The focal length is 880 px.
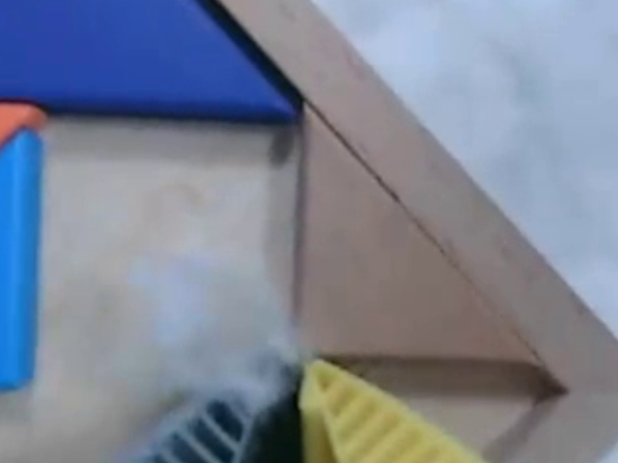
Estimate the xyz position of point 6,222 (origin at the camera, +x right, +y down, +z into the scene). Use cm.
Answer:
(-4.0, -0.1, 11.8)

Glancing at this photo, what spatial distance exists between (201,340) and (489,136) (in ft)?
0.171

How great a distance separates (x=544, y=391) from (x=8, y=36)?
0.088m

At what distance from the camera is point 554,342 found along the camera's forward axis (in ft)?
0.400

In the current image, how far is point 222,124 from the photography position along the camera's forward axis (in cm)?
12.9

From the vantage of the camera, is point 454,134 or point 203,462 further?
point 454,134

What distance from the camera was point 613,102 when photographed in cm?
13.2

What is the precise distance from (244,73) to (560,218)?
0.051m

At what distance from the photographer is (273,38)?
12.1 centimetres

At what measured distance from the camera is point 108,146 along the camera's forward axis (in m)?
0.129

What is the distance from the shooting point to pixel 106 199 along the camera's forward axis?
0.422 ft

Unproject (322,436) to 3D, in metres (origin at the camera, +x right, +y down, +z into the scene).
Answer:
(0.002, 0.026, 0.113)

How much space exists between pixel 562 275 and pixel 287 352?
0.139 ft

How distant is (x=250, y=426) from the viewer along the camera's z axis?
0.372 feet

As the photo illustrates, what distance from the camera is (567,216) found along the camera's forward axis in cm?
13.1

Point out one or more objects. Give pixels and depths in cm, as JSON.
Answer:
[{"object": "tan triangle", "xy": [377, 269], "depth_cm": 12.3}]

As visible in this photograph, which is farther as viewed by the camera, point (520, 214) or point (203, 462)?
point (520, 214)
